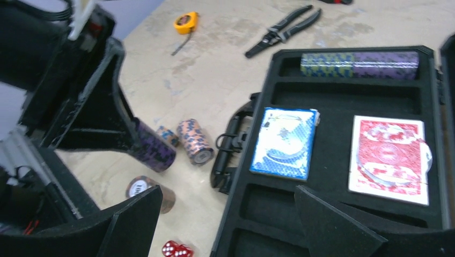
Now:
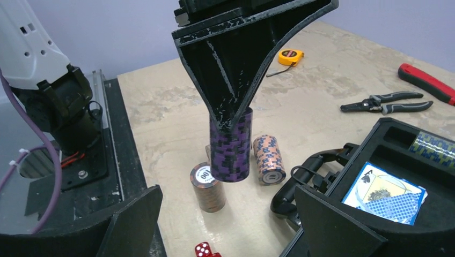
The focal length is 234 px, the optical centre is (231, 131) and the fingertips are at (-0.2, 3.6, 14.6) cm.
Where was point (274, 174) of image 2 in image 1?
[203, 154]
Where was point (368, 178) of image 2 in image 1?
[269, 123]
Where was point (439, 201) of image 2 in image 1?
[331, 114]
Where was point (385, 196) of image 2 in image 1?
[284, 134]
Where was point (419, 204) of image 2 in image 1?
[314, 127]
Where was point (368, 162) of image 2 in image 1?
[268, 107]
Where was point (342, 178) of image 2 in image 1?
[252, 132]
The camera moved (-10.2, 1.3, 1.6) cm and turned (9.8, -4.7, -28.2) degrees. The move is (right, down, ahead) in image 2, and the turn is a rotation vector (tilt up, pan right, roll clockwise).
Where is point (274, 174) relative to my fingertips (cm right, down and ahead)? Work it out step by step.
In image 1: (203, 154)
Lens distortion: small
Corrected for the turn = (203, 154) rotated by (-9.8, 4.7, 28.2) degrees = (204, 182)
Shift in x = 204 - 274 = -70 px
Pixels from centre = 204 - 231 = -27 px
Depth = (focal length * move right - pixels from centre * move ahead) / shift = (234 * (-10.2) - (-27) * 1.6) / (-70) = (-2386.8 - (-43.2)) / (-70) = -2343.6 / (-70) = 33.5 cm
Right of the camera = (x - centre x) * depth / focal length = (274 - 231) * 33.5 / 234 = 6.2 cm
Down from the camera = (y - centre y) * depth / focal length = (174 - 131) * 33.5 / 234 = 6.2 cm
Offset = (right, down, depth) - fingertips = (6.2, 6.2, 33.5) - (-0.2, 3.6, 14.6) = (6.4, 2.6, 18.9) cm
Is that point where the fingertips would close? no
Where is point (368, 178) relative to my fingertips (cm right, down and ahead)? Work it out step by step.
In image 1: (269, 123)
Lens distortion: small
Corrected for the turn = (269, 123) rotated by (-9.8, 4.7, 28.2) degrees = (278, 186)
Shift in x = 278 - 368 = -90 px
Pixels from centre = 278 - 231 = 47 px
Depth = (focal length * move right - pixels from centre * move ahead) / shift = (234 * (-10.2) - 47 * 1.6) / (-90) = (-2386.8 - 75.2) / (-90) = -2462 / (-90) = 27.4 cm
Right of the camera ≈ 16.3 cm
Down from the camera ≈ 5.6 cm
Offset = (right, down, depth) - fingertips = (16.3, 5.6, 27.4) - (-0.2, 3.6, 14.6) = (16.5, 2.0, 12.8) cm
Is that point where the fingertips would close? no
